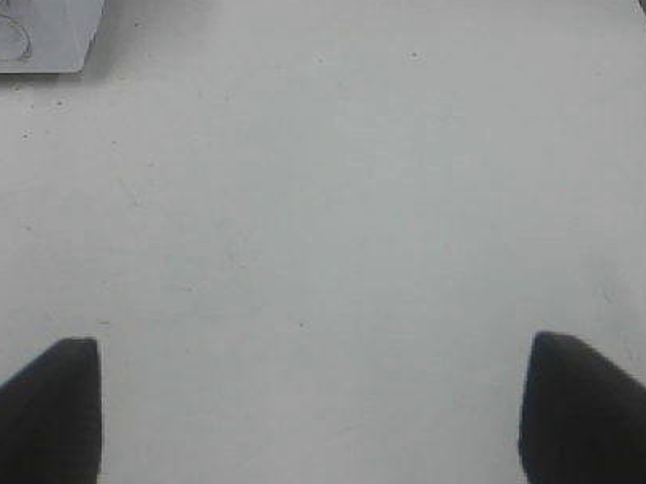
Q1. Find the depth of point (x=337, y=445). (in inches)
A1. 14.8 inches or so.

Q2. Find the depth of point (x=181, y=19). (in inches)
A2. 22.6 inches or so.

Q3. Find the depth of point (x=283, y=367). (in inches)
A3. 15.8 inches or so.

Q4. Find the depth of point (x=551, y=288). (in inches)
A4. 17.1 inches or so.

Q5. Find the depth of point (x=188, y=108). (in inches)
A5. 20.3 inches or so.

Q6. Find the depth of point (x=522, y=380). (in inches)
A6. 15.7 inches or so.

